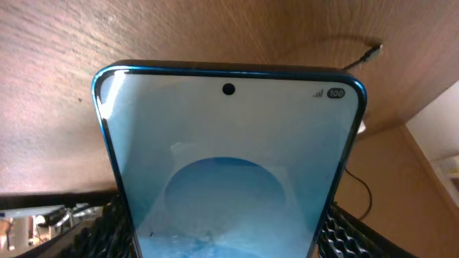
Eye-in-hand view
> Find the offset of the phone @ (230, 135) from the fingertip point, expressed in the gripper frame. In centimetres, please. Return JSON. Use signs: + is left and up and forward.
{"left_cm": -0.1, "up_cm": 4.0, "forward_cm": -0.9}
